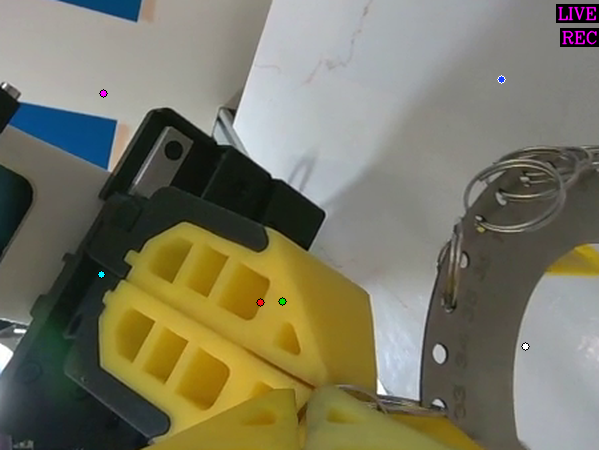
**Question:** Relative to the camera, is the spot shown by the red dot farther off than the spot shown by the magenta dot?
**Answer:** No

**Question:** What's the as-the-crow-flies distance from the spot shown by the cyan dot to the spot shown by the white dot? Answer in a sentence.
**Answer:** The distance is about 8.0 inches.

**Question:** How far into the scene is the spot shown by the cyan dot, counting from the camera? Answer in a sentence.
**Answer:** I'd say 5.5 inches.

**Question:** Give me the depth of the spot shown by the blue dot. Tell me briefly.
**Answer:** 11.2 inches.

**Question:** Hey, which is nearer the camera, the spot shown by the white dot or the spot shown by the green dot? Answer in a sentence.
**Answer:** The spot shown by the green dot is nearer.

